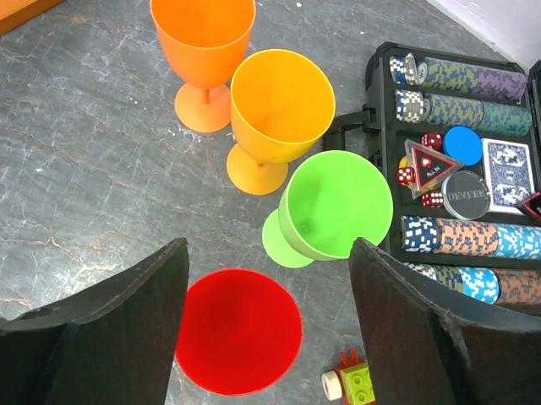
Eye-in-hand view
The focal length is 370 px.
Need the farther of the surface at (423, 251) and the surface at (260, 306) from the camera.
The surface at (423, 251)
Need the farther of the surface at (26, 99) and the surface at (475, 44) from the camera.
The surface at (475, 44)
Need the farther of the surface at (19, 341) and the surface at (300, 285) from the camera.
The surface at (300, 285)
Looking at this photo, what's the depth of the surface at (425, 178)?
415 millimeters
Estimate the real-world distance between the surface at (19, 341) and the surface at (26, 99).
465 millimeters
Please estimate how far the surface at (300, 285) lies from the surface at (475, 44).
454 millimeters
